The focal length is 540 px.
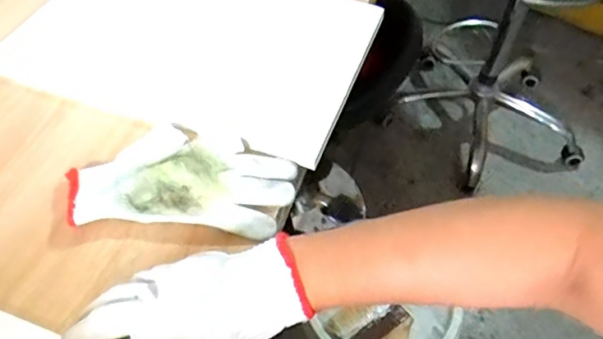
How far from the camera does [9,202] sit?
0.48 metres

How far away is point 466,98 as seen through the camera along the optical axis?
1.65 m

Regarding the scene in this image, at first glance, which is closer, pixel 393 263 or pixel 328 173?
pixel 393 263

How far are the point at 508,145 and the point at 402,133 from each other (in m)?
0.32

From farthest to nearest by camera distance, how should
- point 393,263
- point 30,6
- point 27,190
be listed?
point 30,6 > point 27,190 > point 393,263

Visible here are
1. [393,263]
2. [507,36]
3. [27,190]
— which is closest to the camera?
[393,263]

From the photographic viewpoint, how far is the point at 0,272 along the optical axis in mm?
434

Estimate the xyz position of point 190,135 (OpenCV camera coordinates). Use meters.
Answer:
(-0.110, -0.034, 0.529)

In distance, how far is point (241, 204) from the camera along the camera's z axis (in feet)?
1.54

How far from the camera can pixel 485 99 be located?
1567mm

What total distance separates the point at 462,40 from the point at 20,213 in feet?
5.68

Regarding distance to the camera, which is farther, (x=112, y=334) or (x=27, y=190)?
(x=27, y=190)

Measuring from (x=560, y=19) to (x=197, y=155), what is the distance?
175.5 cm

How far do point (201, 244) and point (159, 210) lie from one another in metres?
0.05

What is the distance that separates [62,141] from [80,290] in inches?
6.56

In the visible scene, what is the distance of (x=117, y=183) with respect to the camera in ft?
1.57

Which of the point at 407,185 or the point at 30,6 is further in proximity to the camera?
the point at 407,185

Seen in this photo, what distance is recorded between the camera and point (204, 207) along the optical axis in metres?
0.47

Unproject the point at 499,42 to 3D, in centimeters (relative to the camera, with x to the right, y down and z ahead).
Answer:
(53.0, -33.9, 143.4)

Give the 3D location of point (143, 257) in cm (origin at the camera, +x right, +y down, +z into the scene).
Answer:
(-13.2, 7.4, 44.8)

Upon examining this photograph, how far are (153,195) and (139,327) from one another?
0.15 meters

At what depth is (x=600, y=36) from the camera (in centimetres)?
190.4

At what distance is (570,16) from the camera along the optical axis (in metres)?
1.79
